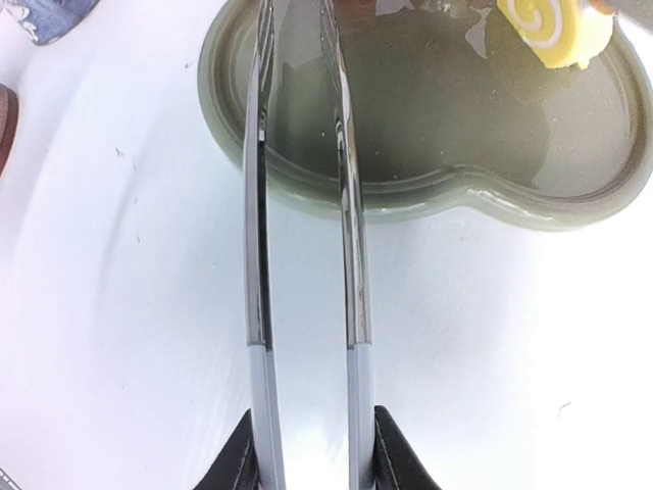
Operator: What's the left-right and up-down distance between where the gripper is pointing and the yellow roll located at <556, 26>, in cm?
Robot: 10.6 cm right / 12.7 cm up.
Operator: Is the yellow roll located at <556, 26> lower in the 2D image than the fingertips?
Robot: No.
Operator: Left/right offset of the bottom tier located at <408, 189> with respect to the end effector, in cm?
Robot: 3.9 cm right.
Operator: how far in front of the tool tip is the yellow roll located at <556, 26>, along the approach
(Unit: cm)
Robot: 7.9 cm.
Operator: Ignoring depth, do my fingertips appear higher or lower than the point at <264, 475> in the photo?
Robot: Higher.
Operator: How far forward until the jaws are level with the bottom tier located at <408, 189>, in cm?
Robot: 7.7 cm.
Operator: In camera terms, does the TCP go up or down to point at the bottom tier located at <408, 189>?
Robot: Up.
